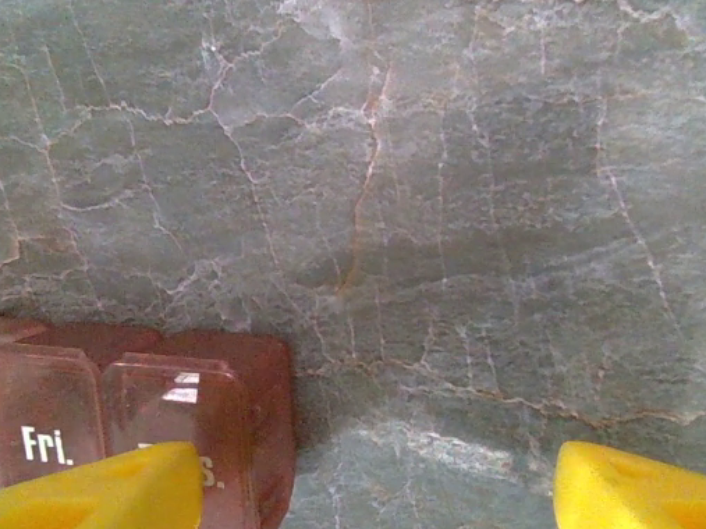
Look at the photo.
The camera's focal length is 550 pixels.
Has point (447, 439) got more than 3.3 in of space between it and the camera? Yes.
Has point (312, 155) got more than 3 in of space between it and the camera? Yes.
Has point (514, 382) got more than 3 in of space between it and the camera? Yes.
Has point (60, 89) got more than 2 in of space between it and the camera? Yes.
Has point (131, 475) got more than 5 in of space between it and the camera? No.
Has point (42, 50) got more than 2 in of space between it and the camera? Yes.
